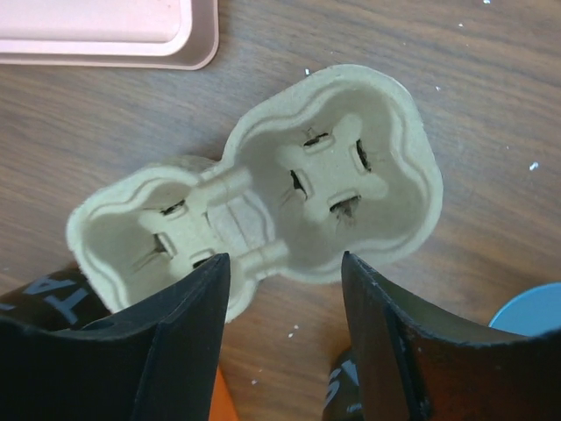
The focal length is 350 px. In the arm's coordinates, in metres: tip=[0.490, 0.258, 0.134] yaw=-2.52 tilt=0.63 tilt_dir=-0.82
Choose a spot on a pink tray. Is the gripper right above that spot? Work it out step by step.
Pink tray: pixel (170, 34)
Where the gripper would land: (295, 219)
Error right in the image ≈ -0.081 m
Error up in the image ≈ 0.111 m
Image right, in the arm's axes = (cos(yaw), sin(yaw)) = (cos(-2.52), sin(-2.52)) = (-0.813, -0.582)
Image up, in the arm's axes = (-sin(yaw), cos(yaw)) = (0.582, -0.813)
Move = error right * image right + error up * image up = -0.081 * (-0.813, -0.582) + 0.111 * (0.582, -0.813) = (0.130, -0.043) m
Target = tip + move = (0.490, 0.258) + (0.130, -0.043) = (0.620, 0.215) m
Length of the move = sqrt(0.130^2 + (-0.043)^2) = 0.137 m
Lined up (within 0.02 m)? 0.137 >= 0.02, so no
